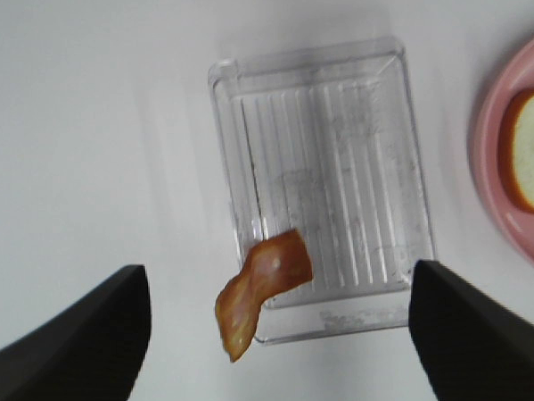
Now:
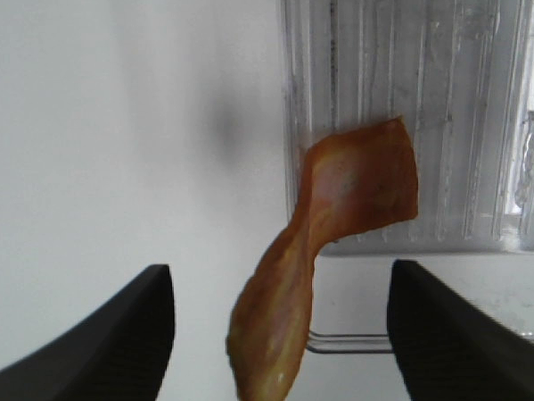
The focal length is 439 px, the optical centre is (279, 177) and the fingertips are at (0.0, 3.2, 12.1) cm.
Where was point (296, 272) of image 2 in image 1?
[244, 295]
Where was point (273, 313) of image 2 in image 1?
[233, 307]
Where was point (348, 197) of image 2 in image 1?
[276, 273]
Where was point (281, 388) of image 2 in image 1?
[241, 346]
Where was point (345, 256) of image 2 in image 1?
[281, 308]
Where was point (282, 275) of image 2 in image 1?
[236, 293]
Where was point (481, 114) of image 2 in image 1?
[333, 223]
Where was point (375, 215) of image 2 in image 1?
[292, 281]
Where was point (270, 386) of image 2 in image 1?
[235, 341]
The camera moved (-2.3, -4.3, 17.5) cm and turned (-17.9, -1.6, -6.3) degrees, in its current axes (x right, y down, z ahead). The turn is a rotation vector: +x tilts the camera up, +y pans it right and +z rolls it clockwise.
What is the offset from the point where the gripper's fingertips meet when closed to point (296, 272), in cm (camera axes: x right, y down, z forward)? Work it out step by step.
Match in image 1: (244, 295)
Lens distortion: small
With the camera's turn undone = (244, 295) rotated by (17.9, 1.6, 6.3) degrees = (252, 152)
Disparity in y = 152 - 272 = -120 px
Pixels from centre = 152 - 177 = -25 px
Depth = (focal length * move down - pixels from centre * move ahead) / disparity = (439 * (-4.3) - (-25) * 17.5) / (-120) = (-1887.7 - (-437.5)) / (-120) = -1450.2 / (-120) = 12.1 cm
Right of the camera = (x - centre x) * depth / focal length = (296 - 279) * 12.1 / 439 = 0.5 cm
Down from the camera = (y - centre y) * depth / focal length = (272 - 177) * 12.1 / 439 = 2.6 cm
From the fingertips = (right, down, depth) - fingertips = (0.5, 2.6, 12.1) - (0.0, 3.2, 12.1) = (0.5, -0.6, 0.0) cm
Would closing now pinch that exact spot? yes
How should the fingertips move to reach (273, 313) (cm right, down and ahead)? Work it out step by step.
Match in image 1: (233, 307)
Lens distortion: small
With the camera's turn undone = (233, 307) rotated by (17.9, 1.6, 6.3) degrees = (241, 161)
Disparity in y = 161 - 313 = -152 px
Pixels from centre = 161 - 177 = -16 px
Depth = (focal length * move down - pixels from centre * move ahead) / disparity = (439 * (-4.3) - (-16) * 17.5) / (-152) = (-1887.7 - (-280)) / (-152) = -1607.7 / (-152) = 10.6 cm
Right of the camera = (x - centre x) * depth / focal length = (273 - 279) * 10.6 / 439 = -0.1 cm
Down from the camera = (y - centre y) * depth / focal length = (313 - 177) * 10.6 / 439 = 3.3 cm
From the fingertips = (right, down, depth) - fingertips = (-0.1, 3.3, 10.6) - (0.0, 3.2, 12.1) = (-0.1, 0.1, -1.5) cm
Would closing now pinch that exact spot? yes
